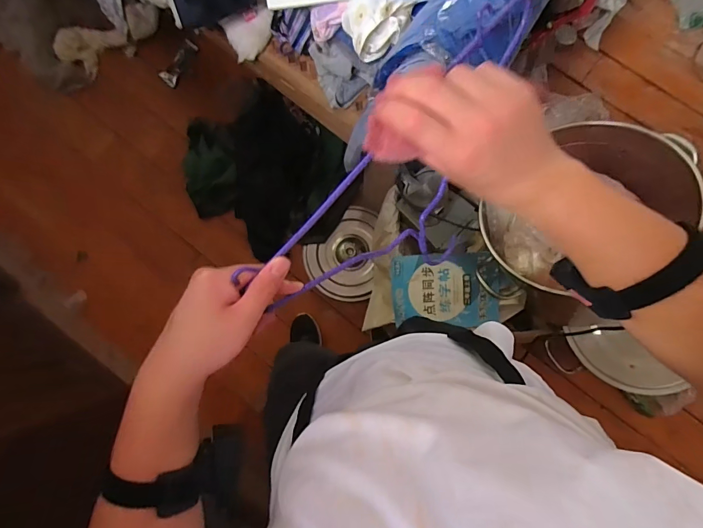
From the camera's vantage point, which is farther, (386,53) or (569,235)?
(386,53)

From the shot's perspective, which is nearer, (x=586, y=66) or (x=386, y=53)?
(x=386, y=53)

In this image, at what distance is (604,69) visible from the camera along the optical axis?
1.416 m

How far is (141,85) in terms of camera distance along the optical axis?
5.232 feet

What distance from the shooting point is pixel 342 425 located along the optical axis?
0.343 metres

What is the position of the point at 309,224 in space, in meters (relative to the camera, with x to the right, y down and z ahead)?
(-0.039, -0.036, 0.359)

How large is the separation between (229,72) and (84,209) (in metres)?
0.813

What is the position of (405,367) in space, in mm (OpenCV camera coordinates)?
(58, 110, 416)

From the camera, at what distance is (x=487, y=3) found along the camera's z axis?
2.269 feet

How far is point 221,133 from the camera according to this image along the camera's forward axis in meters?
1.434

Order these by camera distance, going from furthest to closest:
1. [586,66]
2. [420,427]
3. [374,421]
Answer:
[586,66]
[374,421]
[420,427]

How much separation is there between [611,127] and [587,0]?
1.673ft

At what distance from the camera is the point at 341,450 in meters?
0.320

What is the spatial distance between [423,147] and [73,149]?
1.797m

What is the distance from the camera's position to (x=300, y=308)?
144.2cm

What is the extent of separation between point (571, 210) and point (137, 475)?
0.420 m

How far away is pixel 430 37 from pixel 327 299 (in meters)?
0.947

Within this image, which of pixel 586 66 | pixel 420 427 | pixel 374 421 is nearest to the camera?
pixel 420 427

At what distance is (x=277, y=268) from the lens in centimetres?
35.6

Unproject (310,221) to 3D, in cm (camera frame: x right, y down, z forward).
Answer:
(-3.8, -3.9, 35.9)

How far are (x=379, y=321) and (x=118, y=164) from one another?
4.289 ft

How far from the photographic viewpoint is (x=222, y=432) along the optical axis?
14.89 inches

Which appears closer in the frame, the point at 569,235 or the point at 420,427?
the point at 420,427
